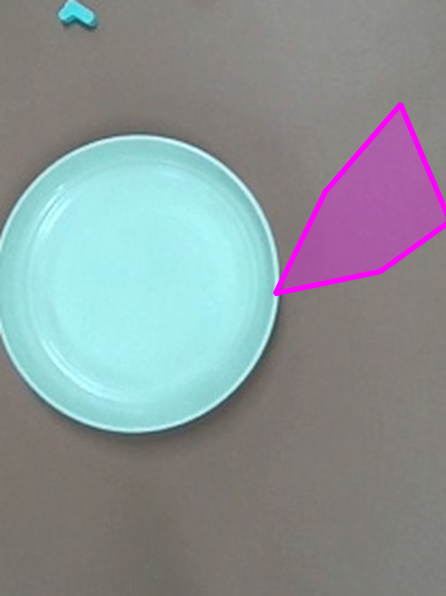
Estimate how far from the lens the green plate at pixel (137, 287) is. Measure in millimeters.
583
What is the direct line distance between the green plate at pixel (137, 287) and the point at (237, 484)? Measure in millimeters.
149
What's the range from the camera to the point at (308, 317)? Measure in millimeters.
566
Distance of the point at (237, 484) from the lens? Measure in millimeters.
570
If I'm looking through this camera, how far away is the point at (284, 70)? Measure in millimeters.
573
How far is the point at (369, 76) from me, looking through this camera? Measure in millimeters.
564
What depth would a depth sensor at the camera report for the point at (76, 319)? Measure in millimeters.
589
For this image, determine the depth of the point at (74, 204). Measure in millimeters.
590
